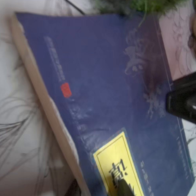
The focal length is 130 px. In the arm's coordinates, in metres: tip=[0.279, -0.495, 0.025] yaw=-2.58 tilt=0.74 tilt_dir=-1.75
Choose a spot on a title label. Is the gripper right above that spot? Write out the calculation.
Title label: at (112, 155)
Where the gripper would land: (100, 186)
Offset right in the picture ≈ 0.005 m
Offset up in the picture ≈ 0.022 m
Picture right, in the arm's axes = (cos(yaw), sin(yaw)) = (cos(-2.58), sin(-2.58)) = (-0.846, -0.533)
Picture up, in the arm's axes = (-sin(yaw), cos(yaw)) = (0.533, -0.846)
Move = offset right × picture right + offset up × picture up = 0.005 × (-0.846, -0.533) + 0.022 × (0.533, -0.846) = (0.007, -0.021) m
Goal = tip + move = (0.279, -0.495) + (0.007, -0.021) = (0.286, -0.516) m
Distance to move = √(0.007² + (-0.021)²) = 0.022 m
Lined up (within 0.02 m)? 0.022 ≥ 0.02, so no
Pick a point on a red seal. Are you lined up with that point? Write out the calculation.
Red seal: at (66, 89)
Where the gripper would land: (100, 186)
Offset right in the picture ≈ -0.028 m
Offset up in the picture ≈ 0.061 m
Picture right, in the arm's axes = (cos(yaw), sin(yaw)) = (cos(-2.58), sin(-2.58)) = (-0.846, -0.533)
Picture up, in the arm's axes = (-sin(yaw), cos(yaw)) = (0.533, -0.846)
Move = offset right × picture right + offset up × picture up = -0.028 × (-0.846, -0.533) + 0.061 × (0.533, -0.846) = (0.056, -0.037) m
Goal = tip + move = (0.279, -0.495) + (0.056, -0.037) = (0.335, -0.532) m
Distance to move = √(0.056² + (-0.037)²) = 0.067 m
Lined up (within 0.02 m)? 0.067 ≥ 0.02, so no
